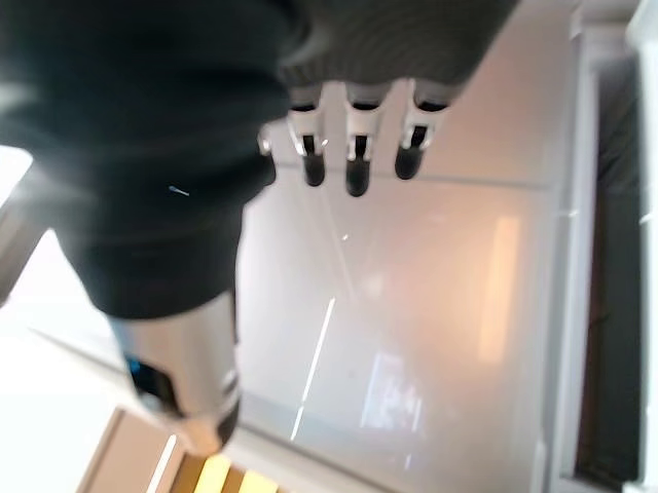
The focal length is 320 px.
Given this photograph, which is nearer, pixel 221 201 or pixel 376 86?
pixel 221 201

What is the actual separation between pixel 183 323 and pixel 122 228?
2.5cm

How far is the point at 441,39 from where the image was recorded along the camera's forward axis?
0.073m

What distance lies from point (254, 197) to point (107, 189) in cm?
2.7

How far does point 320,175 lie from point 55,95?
0.148m

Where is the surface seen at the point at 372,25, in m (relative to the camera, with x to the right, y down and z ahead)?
(0.013, -0.050, 0.069)

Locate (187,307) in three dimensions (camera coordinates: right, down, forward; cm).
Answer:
(-2.7, 1.0, 7.1)

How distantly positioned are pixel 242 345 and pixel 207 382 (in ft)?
1.466

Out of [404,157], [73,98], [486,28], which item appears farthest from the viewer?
[404,157]

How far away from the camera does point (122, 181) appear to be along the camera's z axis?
0.176ft

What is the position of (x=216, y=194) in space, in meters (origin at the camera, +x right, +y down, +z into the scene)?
(-0.018, -0.013, 0.061)

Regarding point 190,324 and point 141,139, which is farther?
point 190,324

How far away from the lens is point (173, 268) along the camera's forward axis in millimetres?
64

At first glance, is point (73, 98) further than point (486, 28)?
No

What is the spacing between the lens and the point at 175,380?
80 millimetres

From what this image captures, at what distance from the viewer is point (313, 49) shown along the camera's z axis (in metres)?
0.067

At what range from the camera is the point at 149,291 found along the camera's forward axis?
6.6cm

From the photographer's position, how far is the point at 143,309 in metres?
0.068

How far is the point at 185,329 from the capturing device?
0.073m

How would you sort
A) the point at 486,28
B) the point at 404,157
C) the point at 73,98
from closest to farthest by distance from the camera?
the point at 73,98, the point at 486,28, the point at 404,157

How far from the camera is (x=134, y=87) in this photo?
4.6 centimetres
